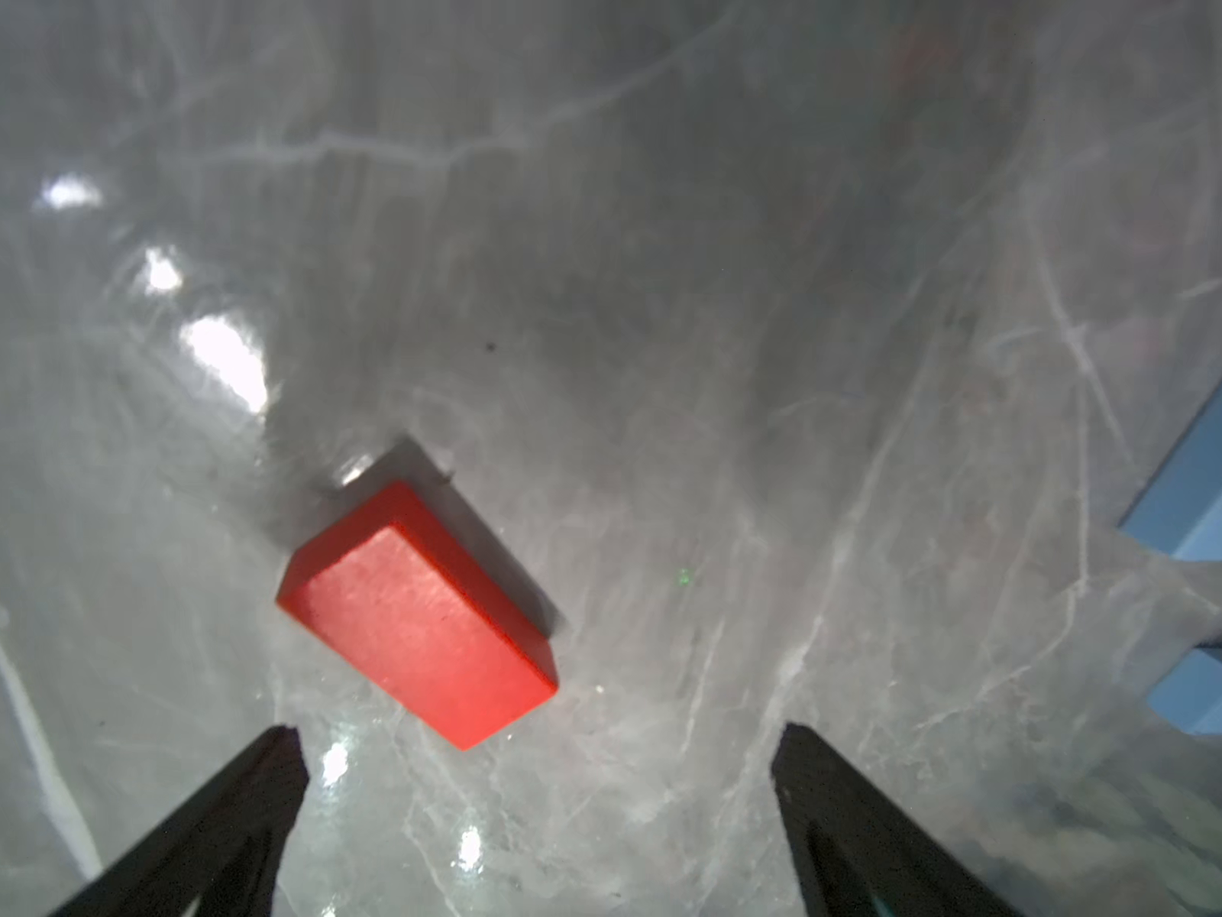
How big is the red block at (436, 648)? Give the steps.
Real size ≈ 6.1 cm
Endpoints: (329, 528), (505, 725)
Apparent size = √((505 - 329)² + (725 - 528)²) = 264 px
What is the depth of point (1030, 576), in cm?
15.8
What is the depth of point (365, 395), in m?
0.097
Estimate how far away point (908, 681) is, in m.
0.172
